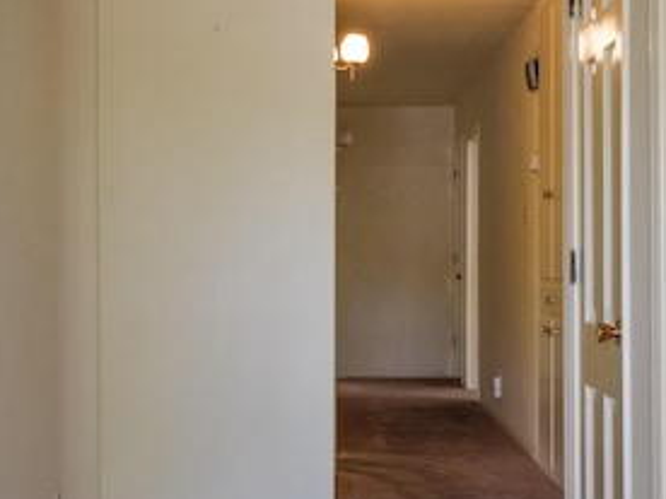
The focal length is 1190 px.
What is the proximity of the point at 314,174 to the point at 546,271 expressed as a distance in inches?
79.2

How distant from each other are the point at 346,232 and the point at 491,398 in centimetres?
305

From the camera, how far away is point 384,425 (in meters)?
7.67

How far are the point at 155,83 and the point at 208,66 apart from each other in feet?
0.67

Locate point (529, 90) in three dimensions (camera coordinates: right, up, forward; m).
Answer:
(1.04, 0.84, 6.31)

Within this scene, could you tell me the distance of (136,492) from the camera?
14.2 feet

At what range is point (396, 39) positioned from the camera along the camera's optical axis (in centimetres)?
734

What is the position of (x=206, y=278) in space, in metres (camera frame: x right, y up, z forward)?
(-0.46, -0.11, 4.36)

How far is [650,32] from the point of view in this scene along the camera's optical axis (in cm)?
250

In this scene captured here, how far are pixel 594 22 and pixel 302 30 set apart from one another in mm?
1543

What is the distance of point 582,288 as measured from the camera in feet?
10.4

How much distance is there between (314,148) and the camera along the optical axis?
435 centimetres

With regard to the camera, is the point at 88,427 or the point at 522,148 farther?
the point at 522,148

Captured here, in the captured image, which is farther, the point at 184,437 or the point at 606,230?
the point at 184,437

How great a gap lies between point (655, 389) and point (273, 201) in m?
2.15

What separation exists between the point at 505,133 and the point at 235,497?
3.63 m

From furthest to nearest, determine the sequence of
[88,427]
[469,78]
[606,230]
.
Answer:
1. [469,78]
2. [88,427]
3. [606,230]

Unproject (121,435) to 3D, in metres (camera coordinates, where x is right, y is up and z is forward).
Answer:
(-0.77, -0.68, 4.33)

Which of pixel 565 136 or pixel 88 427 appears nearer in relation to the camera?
pixel 565 136

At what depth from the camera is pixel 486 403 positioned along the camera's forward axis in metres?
8.51

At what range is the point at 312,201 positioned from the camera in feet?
14.3

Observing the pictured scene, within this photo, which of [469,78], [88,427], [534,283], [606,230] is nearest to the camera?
[606,230]

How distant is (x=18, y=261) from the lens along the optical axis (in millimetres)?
3206
